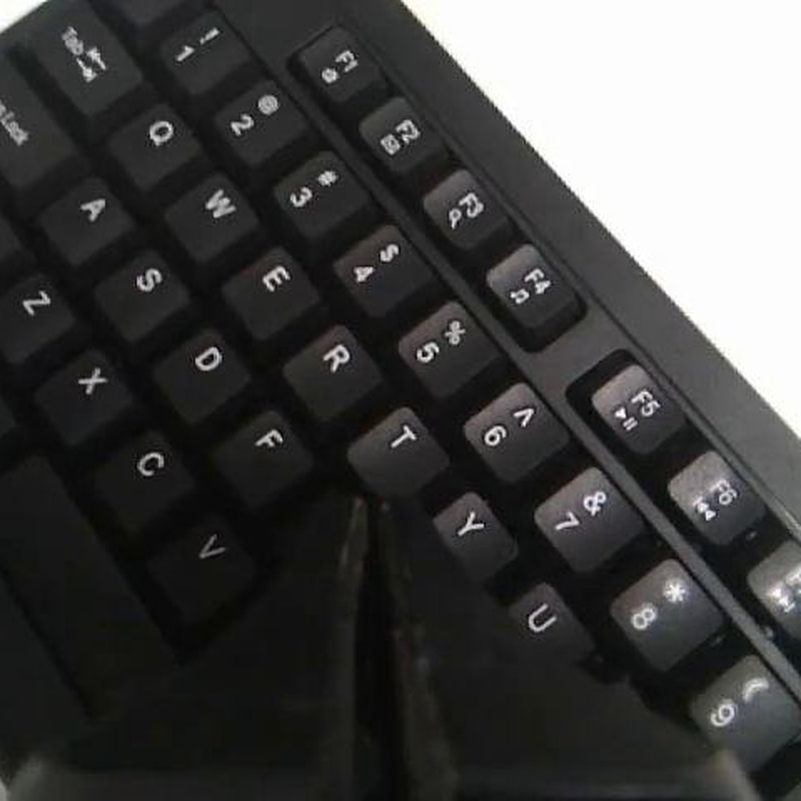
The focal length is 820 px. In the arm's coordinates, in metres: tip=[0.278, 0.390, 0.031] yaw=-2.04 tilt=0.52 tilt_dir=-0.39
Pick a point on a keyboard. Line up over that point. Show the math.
Keyboard: at (186, 267)
Spot straight below the gripper: (369, 583)
Error right in the picture ~ -0.036 m
Error up in the picture ~ 0.057 m
Picture right, in the arm's axes = (cos(yaw), sin(yaw)) = (cos(-2.04), sin(-2.04)) = (-0.452, -0.892)
Picture up, in the arm's axes = (-sin(yaw), cos(yaw)) = (0.892, -0.452)
Move = error right * picture right + error up * picture up = -0.036 * (-0.452, -0.892) + 0.057 * (0.892, -0.452) = (0.067, 0.006) m
Target = tip + move = (0.278, 0.390) + (0.067, 0.006) = (0.345, 0.396) m
Length of the move = sqrt(0.067**2 + 0.006**2) = 0.067 m
Lined up before the move (within 0.02 m)? 0.067 >= 0.02, so no
